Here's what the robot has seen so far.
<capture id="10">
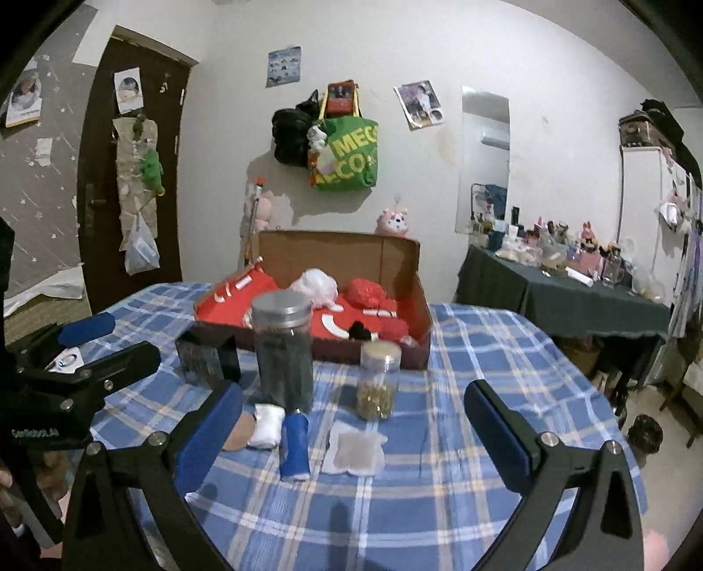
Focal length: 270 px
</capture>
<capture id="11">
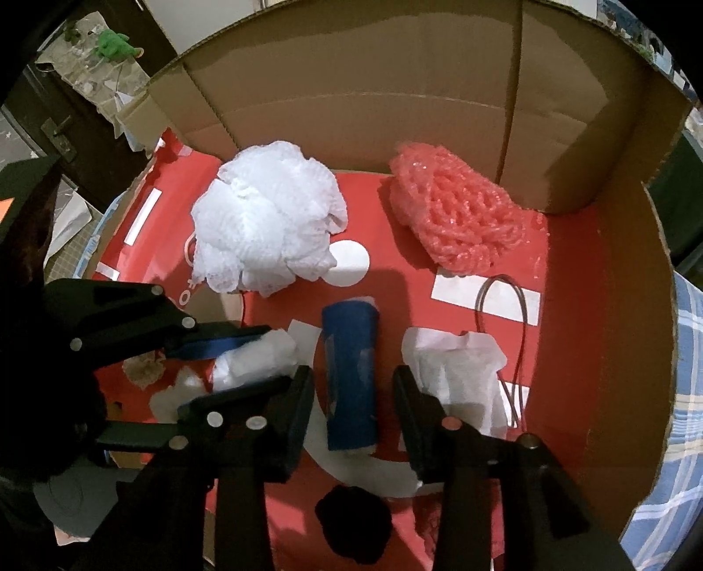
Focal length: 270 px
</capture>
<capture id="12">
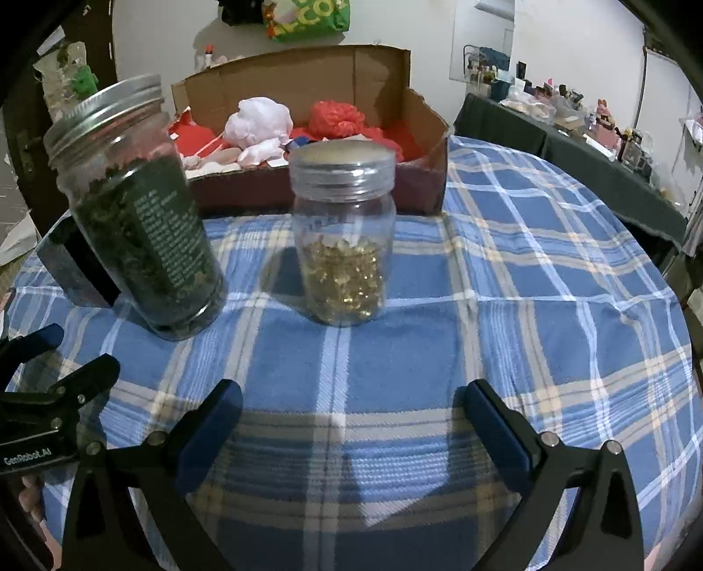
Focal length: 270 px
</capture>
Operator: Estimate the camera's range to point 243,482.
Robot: 3 inches
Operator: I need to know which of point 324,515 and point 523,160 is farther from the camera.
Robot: point 523,160
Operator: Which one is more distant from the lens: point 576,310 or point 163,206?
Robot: point 576,310
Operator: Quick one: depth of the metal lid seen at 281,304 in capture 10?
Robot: 9 inches
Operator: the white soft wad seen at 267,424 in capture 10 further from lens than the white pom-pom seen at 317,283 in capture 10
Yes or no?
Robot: no
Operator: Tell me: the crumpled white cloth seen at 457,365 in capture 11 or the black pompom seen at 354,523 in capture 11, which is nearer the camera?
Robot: the black pompom
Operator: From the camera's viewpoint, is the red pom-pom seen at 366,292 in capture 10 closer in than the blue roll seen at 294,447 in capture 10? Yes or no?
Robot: no
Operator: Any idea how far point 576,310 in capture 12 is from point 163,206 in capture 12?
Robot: 9 inches
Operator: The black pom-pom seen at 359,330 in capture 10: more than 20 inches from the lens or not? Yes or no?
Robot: no
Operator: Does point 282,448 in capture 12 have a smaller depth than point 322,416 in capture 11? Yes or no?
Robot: yes
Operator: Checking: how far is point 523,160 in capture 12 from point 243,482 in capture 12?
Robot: 18 inches
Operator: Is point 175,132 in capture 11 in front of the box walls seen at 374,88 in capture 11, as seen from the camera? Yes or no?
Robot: no
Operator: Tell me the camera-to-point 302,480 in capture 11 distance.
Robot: 5 inches
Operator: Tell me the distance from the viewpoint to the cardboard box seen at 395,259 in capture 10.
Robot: 22 inches
